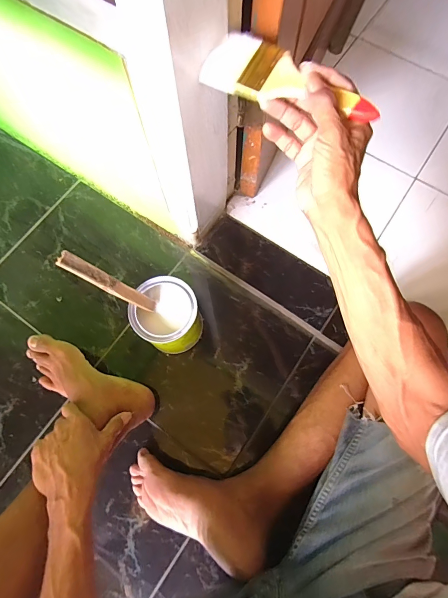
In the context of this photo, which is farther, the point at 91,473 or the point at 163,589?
the point at 163,589

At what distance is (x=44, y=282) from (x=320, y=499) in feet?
2.001

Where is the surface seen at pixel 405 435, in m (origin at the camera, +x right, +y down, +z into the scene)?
(0.186, 0.139, 0.330)

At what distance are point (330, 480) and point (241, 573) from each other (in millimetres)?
170

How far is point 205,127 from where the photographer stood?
1.357 ft

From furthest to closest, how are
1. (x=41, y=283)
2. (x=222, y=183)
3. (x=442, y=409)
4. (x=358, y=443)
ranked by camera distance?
(x=41, y=283) > (x=222, y=183) > (x=358, y=443) > (x=442, y=409)

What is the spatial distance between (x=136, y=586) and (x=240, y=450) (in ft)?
0.809

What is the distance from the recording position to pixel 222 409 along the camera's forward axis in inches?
22.30

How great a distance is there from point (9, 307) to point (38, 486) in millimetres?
372

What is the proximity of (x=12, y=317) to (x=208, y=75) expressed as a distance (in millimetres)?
550

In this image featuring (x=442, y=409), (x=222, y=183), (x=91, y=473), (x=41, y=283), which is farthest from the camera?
(x=41, y=283)

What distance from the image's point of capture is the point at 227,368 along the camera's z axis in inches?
22.98

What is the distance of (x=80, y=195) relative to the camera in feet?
2.290

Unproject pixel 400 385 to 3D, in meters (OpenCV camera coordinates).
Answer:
(0.178, 0.087, 0.324)

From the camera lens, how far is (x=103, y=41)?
0.317m

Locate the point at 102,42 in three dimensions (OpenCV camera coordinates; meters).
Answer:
(-0.120, -0.253, 0.318)

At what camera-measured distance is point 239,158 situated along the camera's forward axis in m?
0.570

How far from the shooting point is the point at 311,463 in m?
0.486

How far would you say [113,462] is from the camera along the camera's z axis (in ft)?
1.812

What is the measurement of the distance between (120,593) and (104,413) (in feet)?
0.912

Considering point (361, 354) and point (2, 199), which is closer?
point (361, 354)

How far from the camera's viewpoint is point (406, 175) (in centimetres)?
68.2

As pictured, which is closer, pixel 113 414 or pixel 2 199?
pixel 113 414
